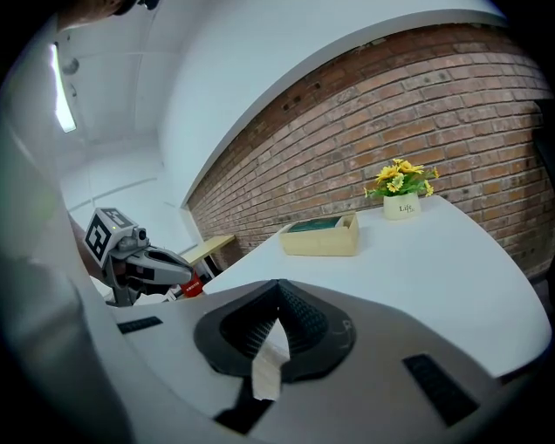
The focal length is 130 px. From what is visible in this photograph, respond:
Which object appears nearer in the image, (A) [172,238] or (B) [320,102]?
(B) [320,102]

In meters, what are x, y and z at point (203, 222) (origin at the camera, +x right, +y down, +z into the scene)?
(-1.131, 0.002, 1.883)

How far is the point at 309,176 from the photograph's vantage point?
648 mm

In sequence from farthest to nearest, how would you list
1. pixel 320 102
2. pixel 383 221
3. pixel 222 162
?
pixel 222 162 > pixel 320 102 > pixel 383 221

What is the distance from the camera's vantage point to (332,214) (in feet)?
2.117

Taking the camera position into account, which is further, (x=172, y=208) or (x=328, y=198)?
(x=172, y=208)

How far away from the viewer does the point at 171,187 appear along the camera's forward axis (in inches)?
79.64

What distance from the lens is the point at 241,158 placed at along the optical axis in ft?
2.927

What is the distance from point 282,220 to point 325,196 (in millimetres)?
338

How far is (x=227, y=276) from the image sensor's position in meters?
0.463

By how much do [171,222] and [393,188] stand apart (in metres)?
2.832

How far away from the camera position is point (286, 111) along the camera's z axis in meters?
0.567

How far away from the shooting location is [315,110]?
0.489 meters

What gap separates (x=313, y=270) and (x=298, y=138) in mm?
618

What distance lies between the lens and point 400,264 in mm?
195

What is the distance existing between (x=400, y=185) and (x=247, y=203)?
0.961m

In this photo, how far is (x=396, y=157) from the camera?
0.379 metres

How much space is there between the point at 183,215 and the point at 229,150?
1.873 metres

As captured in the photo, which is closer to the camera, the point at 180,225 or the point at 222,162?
the point at 222,162

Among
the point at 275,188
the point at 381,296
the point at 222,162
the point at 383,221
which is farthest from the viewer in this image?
the point at 222,162

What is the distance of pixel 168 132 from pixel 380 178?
8.033ft

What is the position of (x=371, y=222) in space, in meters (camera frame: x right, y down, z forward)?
(0.327, 0.004, 0.404)

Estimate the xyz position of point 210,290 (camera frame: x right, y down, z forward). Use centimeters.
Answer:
(-23.1, 23.6, 40.2)
